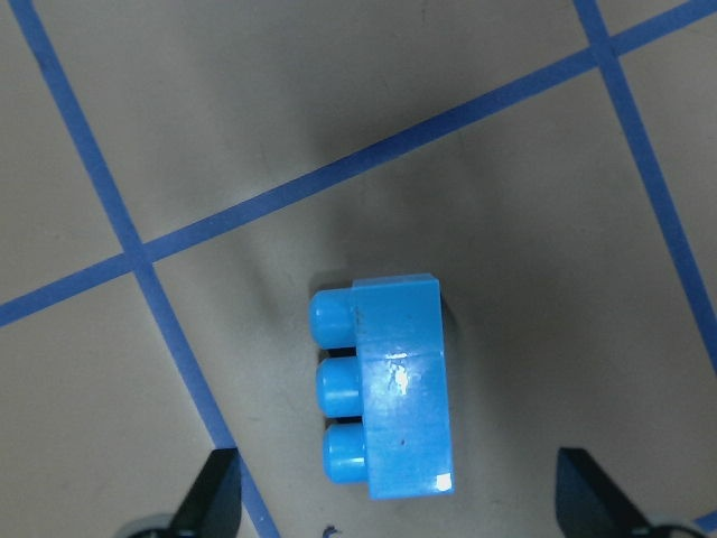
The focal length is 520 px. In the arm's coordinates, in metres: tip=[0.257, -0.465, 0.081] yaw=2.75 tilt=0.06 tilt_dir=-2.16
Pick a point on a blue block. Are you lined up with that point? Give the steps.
Blue block: at (389, 386)
Going straight down, the gripper lands at: (390, 397)
Error right in the image ≈ 0.000 m
Error up in the image ≈ 0.005 m
Image right, in the arm's axes = (cos(yaw), sin(yaw)) = (cos(2.75), sin(2.75)) = (-0.924, 0.382)
Image up, in the arm's axes = (-sin(yaw), cos(yaw)) = (-0.382, -0.924)
Move = error right × image right + error up × image up = 0.000 × (-0.924, 0.382) + 0.005 × (-0.382, -0.924) = (-0.002, -0.005) m
Target = tip + move = (0.257, -0.465) + (-0.002, -0.005) = (0.255, -0.470) m
Distance to move = √((-0.002)² + (-0.005)²) = 0.005 m
Lined up (within 0.02 m)? 0.005 < 0.02, so yes
